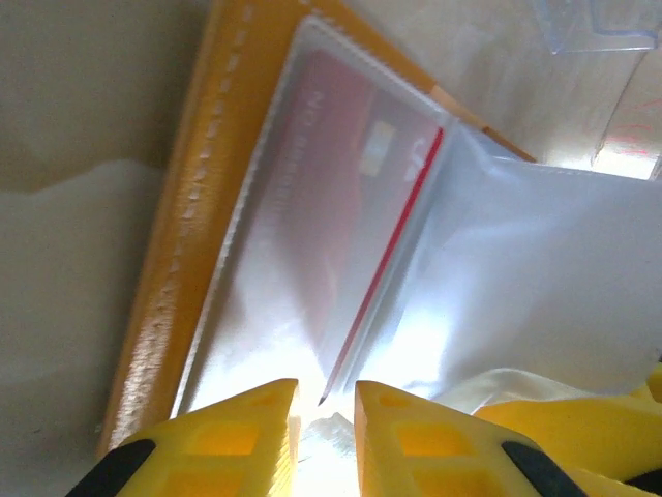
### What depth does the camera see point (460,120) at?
5 inches

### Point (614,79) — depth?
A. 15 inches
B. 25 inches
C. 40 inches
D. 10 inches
D

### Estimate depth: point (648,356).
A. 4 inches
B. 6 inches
A

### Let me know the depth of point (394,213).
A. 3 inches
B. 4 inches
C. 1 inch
B

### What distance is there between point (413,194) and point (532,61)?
3 inches

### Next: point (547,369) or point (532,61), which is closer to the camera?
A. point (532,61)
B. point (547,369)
B

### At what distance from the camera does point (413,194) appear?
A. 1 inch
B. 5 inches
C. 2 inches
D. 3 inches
B

